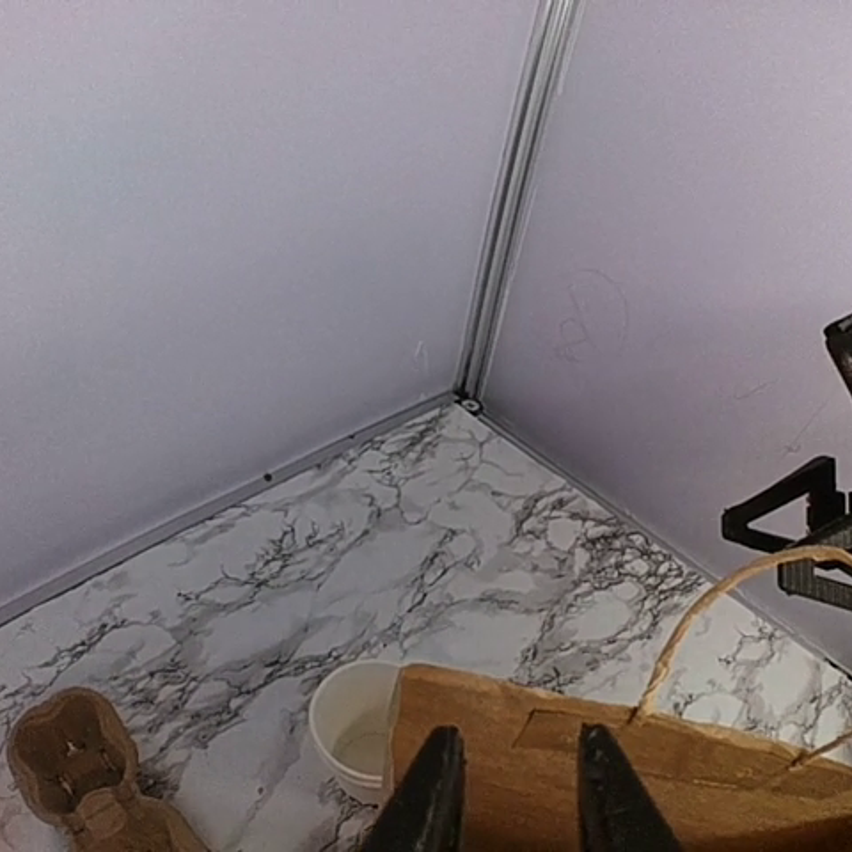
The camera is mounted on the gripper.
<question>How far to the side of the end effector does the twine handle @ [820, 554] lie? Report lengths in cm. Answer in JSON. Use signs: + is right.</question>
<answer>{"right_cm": 12}</answer>
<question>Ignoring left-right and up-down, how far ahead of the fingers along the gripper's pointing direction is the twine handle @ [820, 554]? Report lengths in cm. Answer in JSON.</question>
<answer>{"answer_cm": 11}</answer>
